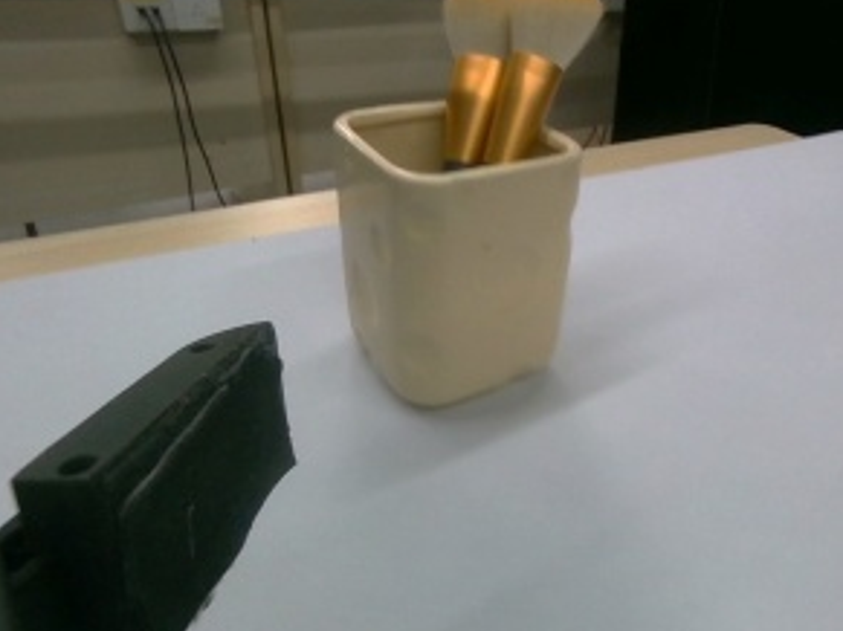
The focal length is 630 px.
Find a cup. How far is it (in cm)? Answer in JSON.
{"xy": [453, 235], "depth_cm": 22.3}
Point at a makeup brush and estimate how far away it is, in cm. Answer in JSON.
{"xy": [554, 13], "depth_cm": 24.1}
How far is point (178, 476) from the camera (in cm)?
6.6
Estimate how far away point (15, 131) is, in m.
1.14
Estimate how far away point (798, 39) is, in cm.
124.5
